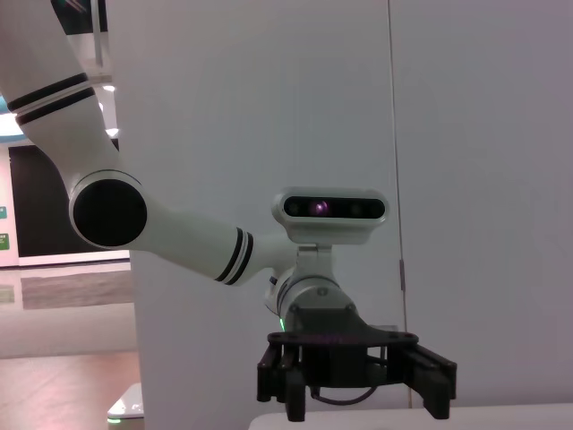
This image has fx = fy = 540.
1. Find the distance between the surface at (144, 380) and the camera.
82.8 cm, roughly.
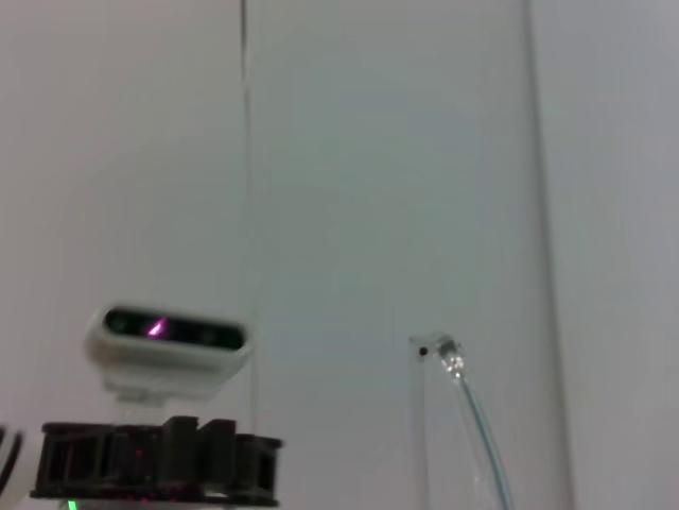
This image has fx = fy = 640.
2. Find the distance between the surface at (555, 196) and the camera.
78.2 cm, roughly.
